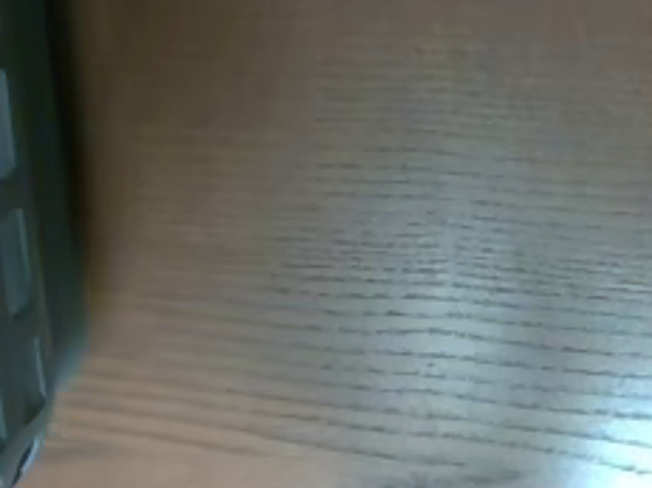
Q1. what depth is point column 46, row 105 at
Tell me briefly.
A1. Point column 46, row 105 sits about 0.285 meters away.

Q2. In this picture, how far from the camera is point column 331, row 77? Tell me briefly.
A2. Maybe 0.276 meters.

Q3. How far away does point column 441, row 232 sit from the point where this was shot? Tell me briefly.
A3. 0.281 meters from the camera.

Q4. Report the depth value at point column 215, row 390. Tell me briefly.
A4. 0.319 meters or so.

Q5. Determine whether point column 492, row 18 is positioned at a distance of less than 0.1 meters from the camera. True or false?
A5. false

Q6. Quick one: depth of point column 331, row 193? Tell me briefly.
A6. 0.287 meters.

